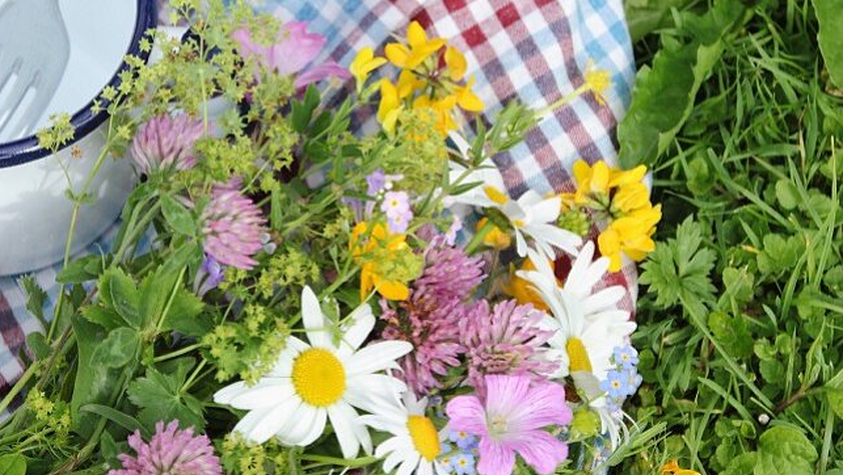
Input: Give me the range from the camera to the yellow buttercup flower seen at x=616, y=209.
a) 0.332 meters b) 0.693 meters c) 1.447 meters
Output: b)
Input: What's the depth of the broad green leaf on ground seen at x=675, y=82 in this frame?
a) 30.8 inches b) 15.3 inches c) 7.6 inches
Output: a)
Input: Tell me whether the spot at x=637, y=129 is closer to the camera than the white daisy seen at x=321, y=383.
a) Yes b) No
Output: b)
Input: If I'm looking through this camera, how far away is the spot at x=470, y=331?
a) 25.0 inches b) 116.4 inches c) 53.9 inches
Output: a)
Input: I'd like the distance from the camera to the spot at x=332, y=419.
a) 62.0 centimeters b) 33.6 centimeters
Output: a)
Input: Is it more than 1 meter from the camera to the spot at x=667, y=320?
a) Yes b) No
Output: b)
